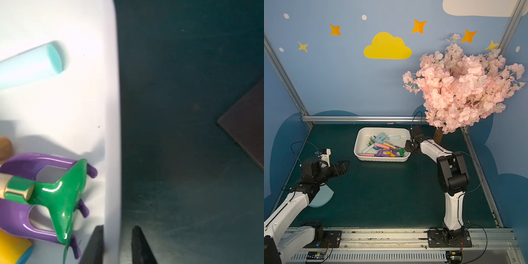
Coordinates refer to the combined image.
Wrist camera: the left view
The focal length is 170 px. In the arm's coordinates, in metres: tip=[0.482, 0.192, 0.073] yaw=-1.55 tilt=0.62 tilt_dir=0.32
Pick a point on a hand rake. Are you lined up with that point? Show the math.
Hand rake: at (65, 192)
Spot straight below the gripper: (113, 240)
Gap right in the image ≈ -0.036 m
Gap up in the image ≈ 0.022 m
Image right, in the arm's axes = (cos(yaw), sin(yaw)) = (cos(-1.55), sin(-1.55)) = (0.021, -1.000)
Image up, in the arm's axes = (-sin(yaw), cos(yaw)) = (1.000, 0.021)
Move = gap right × image right + gap up × image up = -0.036 × (0.021, -1.000) + 0.022 × (1.000, 0.021) = (0.021, 0.036) m
Target = tip + move = (0.482, 0.192) + (0.021, 0.036) = (0.503, 0.228) m
Length of the move = √(0.021² + 0.036²) = 0.042 m
Lined up (within 0.02 m)? 0.042 ≥ 0.02, so no
